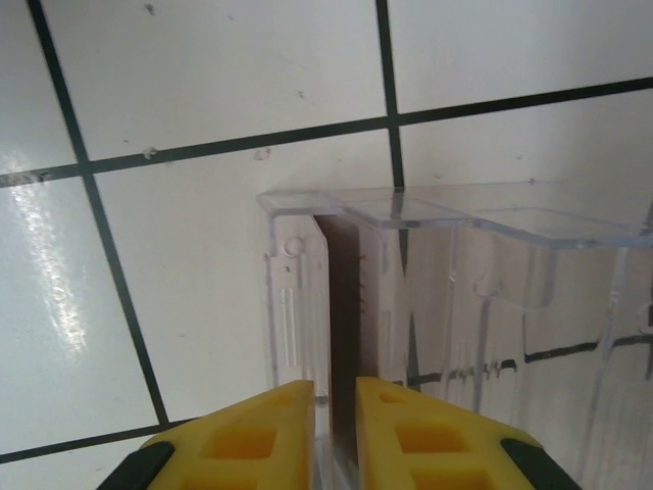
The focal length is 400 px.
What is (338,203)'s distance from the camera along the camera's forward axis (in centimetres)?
12.9

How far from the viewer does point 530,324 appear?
15.9 centimetres

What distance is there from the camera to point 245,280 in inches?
5.61

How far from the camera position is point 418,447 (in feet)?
0.235

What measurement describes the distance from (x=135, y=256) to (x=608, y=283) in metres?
0.178

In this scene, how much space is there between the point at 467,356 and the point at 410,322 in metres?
0.030

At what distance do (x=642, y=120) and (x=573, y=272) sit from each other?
0.058 metres

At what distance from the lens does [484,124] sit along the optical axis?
0.447 ft

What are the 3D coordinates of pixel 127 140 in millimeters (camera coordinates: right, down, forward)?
(-63, -34, 126)

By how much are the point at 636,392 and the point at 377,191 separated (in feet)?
0.484

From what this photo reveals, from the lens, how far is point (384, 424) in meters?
0.068

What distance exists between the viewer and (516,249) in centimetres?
15.1

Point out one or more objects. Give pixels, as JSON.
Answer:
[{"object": "dark card", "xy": [345, 306]}, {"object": "clear tray", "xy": [306, 204]}]

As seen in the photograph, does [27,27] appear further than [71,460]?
No

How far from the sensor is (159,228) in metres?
0.134

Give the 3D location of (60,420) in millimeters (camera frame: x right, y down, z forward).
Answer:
(-100, 64, 150)

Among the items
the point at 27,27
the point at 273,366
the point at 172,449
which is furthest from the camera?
the point at 273,366

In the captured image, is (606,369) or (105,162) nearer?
(105,162)
